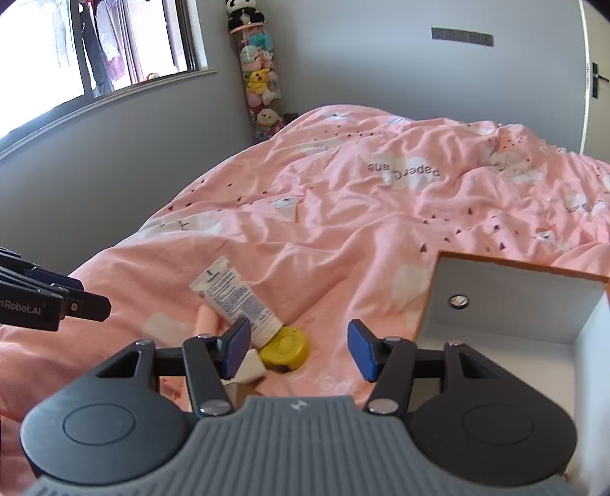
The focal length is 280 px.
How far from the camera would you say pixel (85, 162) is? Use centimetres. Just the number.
106.7
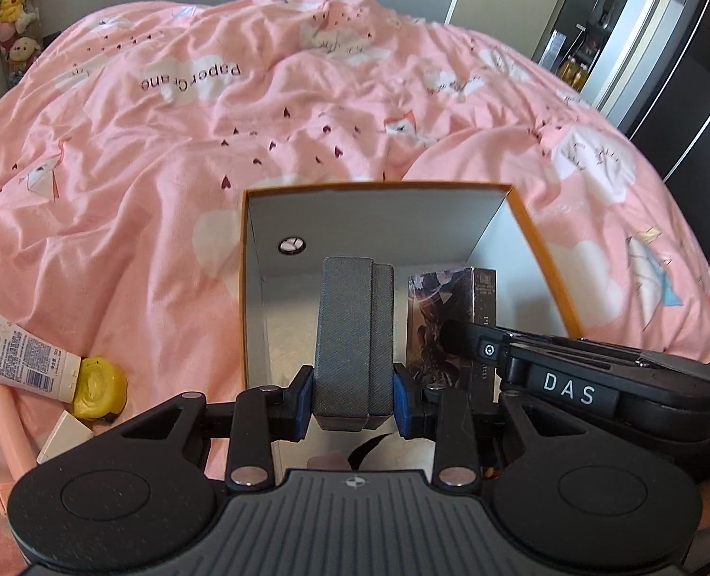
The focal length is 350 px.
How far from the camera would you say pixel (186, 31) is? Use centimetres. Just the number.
46.6
